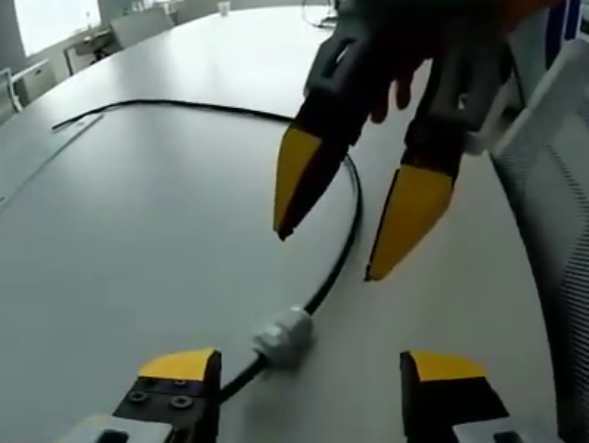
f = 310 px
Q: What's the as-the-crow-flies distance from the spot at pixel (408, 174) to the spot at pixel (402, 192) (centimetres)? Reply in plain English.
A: approx 0.8 centimetres
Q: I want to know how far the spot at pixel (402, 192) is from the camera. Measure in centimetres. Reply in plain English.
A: 11.7 centimetres or so.
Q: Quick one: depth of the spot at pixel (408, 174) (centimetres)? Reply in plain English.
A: I'd estimate 11.6 centimetres.
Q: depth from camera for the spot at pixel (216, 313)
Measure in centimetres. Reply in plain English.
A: Maybe 17.7 centimetres.
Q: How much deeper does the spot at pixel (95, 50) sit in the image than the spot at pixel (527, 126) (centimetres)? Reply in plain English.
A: The spot at pixel (95, 50) is 192.3 centimetres farther back.
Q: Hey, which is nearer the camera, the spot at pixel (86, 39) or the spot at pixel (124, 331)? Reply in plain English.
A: Looks like the spot at pixel (124, 331).
